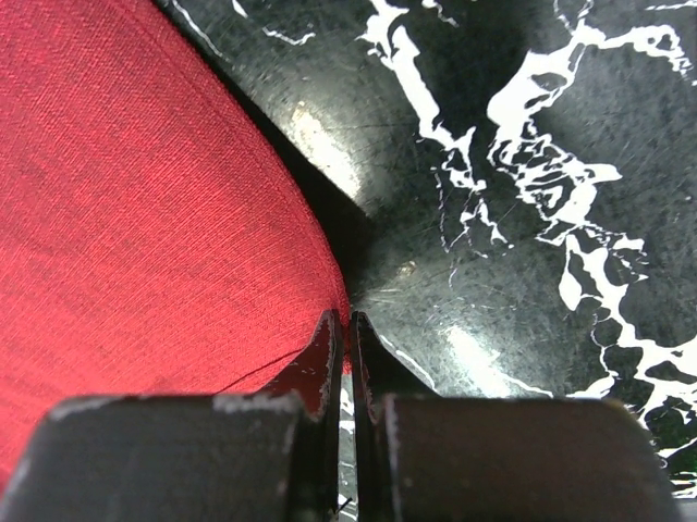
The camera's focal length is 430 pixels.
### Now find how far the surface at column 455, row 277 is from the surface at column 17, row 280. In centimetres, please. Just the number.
19.4

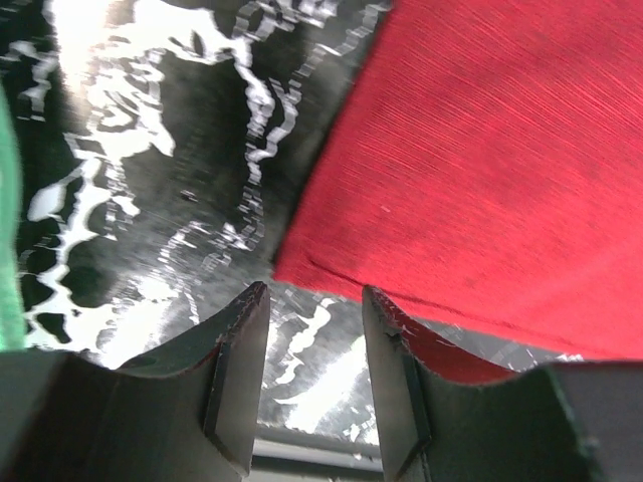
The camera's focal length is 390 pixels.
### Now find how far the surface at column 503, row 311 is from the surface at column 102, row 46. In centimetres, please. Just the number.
20.7

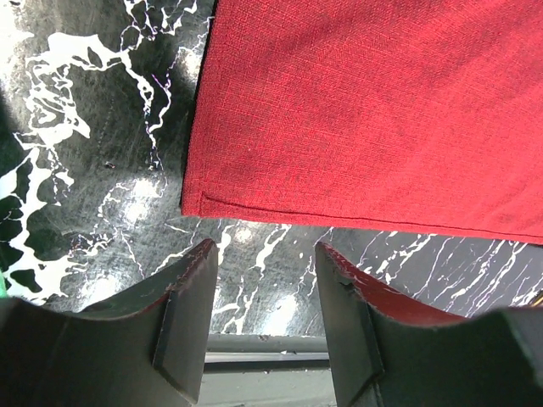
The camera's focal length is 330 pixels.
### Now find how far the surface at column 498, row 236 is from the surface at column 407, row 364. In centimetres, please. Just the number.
37.1

